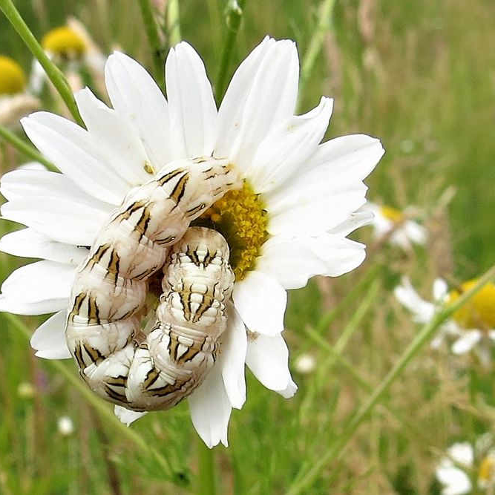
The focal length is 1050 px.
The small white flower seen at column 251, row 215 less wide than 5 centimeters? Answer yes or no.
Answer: yes
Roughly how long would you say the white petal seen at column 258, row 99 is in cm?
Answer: 1.3 centimeters
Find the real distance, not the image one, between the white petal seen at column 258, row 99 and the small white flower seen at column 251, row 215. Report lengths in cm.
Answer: 1.3 centimeters
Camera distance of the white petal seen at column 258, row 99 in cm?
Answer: 10.4 centimeters
